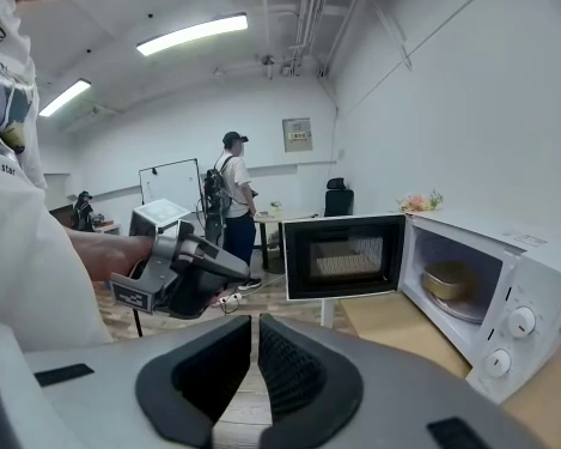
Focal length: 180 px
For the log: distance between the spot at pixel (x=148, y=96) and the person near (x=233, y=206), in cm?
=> 281.0cm
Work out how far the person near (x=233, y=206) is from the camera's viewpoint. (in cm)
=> 180.0cm
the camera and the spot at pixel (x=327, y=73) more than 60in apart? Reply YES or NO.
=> YES
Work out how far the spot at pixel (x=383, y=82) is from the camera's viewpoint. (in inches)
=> 56.0in
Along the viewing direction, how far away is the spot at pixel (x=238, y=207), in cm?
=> 180.3cm
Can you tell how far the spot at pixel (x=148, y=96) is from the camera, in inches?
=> 90.2in
